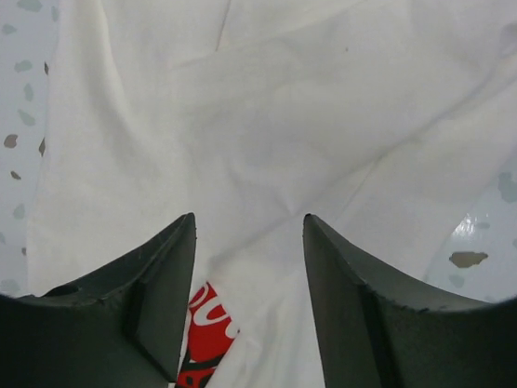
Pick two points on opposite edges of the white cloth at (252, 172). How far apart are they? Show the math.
Real size ≈ 28.5 cm
Edges: (41, 172), (495, 172)
Apparent size = 495 − 41 = 454 px
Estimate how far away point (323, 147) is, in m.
0.206
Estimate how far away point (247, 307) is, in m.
0.252
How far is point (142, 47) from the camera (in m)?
0.214
